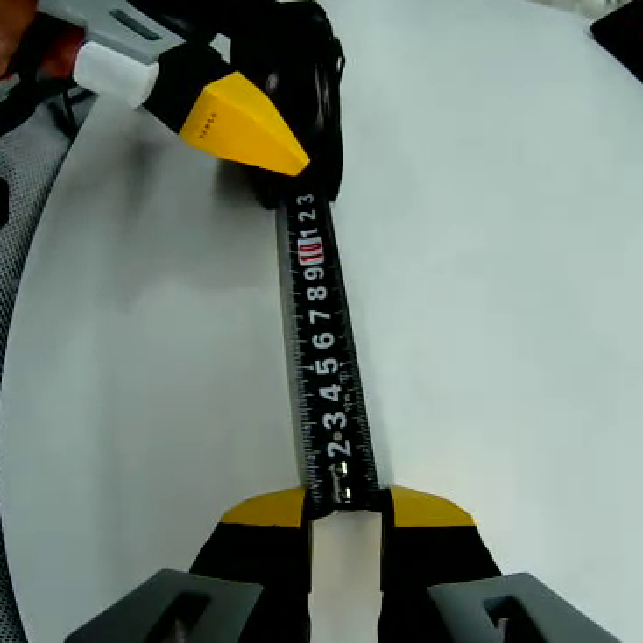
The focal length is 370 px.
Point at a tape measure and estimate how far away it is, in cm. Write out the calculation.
Location: (330, 409)
Opposite edges: (289, 358), (354, 349)
Apparent span = √((354 - 289)² + (358 - 349)²) = 66 px
Physical span ≈ 2.3 cm
Distance = focal length · physical span / apparent span = 370 · 2.3 / 66 = 12.9 cm
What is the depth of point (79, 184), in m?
0.203
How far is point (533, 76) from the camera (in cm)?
22.8
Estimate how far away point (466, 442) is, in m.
0.133
